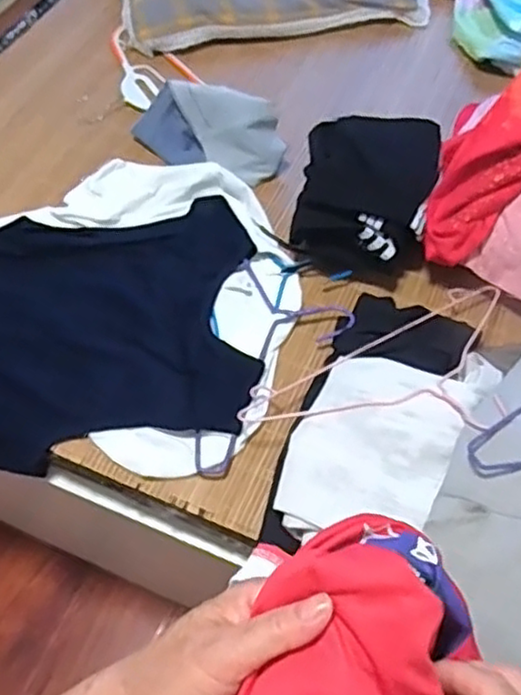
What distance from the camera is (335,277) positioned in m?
0.90

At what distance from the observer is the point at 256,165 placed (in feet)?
3.27

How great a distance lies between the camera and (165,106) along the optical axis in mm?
1006

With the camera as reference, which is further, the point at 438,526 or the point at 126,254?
the point at 126,254

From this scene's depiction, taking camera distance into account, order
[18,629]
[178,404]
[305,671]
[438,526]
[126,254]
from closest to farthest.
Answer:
[305,671] < [438,526] < [178,404] < [126,254] < [18,629]

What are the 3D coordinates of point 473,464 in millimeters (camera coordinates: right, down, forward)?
(202, 111, 652)

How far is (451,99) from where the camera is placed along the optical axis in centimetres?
111.1

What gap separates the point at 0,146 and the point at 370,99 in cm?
58.7

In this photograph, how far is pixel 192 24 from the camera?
45.31 inches

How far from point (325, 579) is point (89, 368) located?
60.0cm

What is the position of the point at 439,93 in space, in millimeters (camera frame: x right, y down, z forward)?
(293, -416, 1122)

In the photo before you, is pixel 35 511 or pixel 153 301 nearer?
pixel 153 301

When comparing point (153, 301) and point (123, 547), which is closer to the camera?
point (153, 301)

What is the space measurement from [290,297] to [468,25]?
0.66 meters

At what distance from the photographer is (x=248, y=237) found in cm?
92.3

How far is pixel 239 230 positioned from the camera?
93.5cm

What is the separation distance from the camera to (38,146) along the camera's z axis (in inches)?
41.40

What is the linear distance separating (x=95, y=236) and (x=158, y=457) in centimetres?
34.9

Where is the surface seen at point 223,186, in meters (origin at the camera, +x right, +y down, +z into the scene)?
(-0.053, -0.227, 0.970)

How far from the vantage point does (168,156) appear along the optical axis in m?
1.04

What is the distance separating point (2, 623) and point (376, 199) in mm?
855

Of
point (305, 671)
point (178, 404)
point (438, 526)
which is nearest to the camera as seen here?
point (305, 671)

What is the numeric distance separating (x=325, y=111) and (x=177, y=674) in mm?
934
